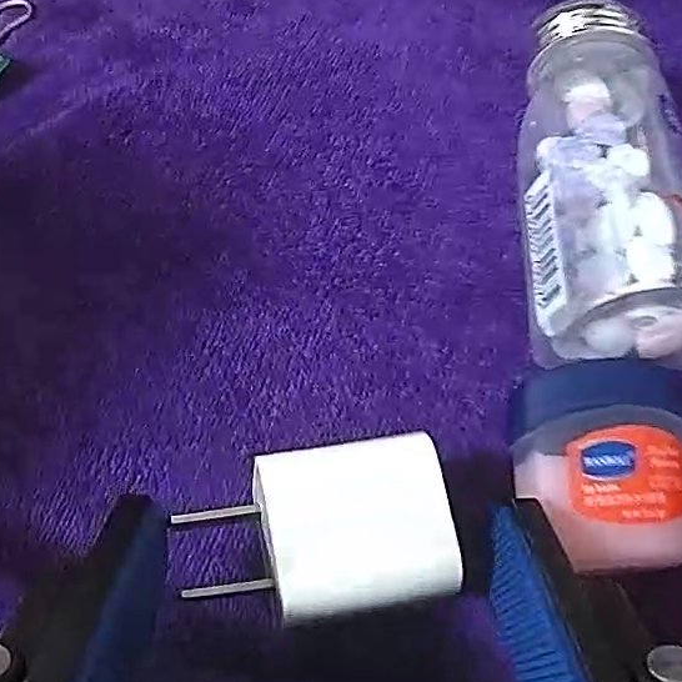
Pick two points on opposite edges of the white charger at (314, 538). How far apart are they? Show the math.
Physical size ≈ 2.7 cm
Opposite edges: (298, 450), (329, 617)
Size in pixels = √((329 − 298)² + (617 − 450)²) = 170 px
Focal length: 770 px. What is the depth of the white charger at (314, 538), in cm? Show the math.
Depth = focal length × physical size / size in pixels = 770 × 2.7 / 170 = 12.2 cm
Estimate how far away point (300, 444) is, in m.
0.149
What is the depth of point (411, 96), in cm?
18.8
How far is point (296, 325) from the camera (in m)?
0.161
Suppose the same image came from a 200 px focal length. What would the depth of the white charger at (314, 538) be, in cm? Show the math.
Depth = focal length × physical size / size in pixels = 200 × 2.7 / 170 = 3.2 cm
